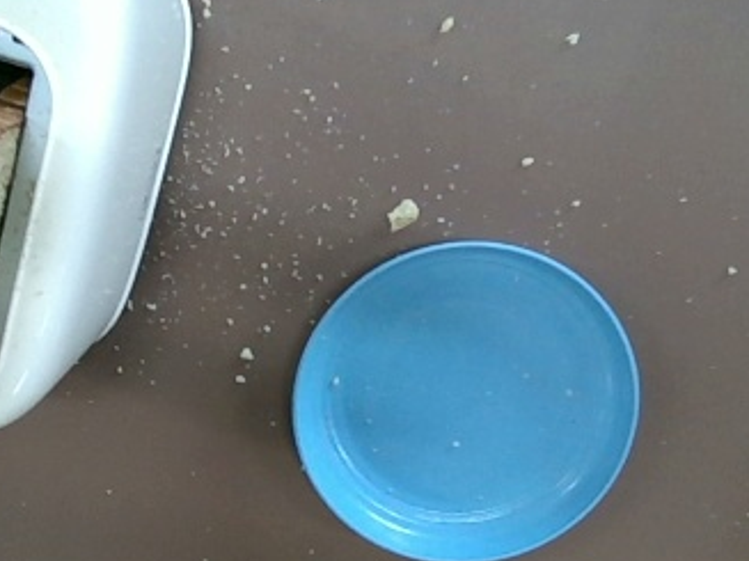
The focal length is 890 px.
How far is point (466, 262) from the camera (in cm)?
49.6
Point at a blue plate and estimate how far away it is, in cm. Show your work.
Location: (466, 381)
Edges: (294, 403), (637, 403)
Apparent size = 637 − 294 = 343 px
Physical size ≈ 19.8 cm
Distance from the camera = focal length × physical size ÷ apparent size = 890 × 19.8 ÷ 343 = 51.4 cm
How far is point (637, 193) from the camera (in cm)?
50.0
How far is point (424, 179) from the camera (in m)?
0.500
